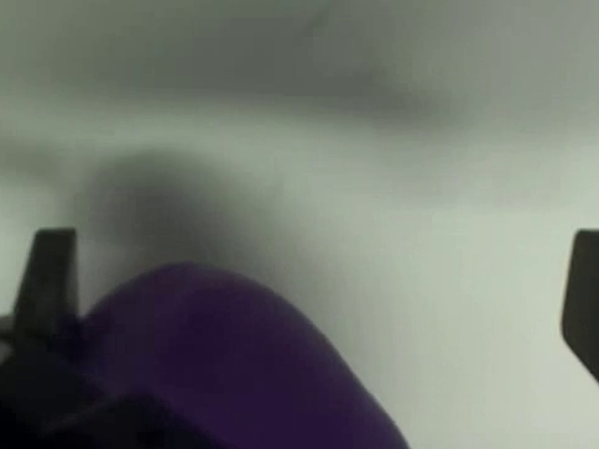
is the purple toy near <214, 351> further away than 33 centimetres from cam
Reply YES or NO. NO
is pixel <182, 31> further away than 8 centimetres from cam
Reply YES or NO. YES
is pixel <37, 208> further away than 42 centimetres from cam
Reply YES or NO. NO
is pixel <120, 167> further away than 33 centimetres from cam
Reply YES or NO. NO
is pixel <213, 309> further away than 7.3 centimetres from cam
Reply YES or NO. YES
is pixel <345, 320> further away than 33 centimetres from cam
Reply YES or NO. NO
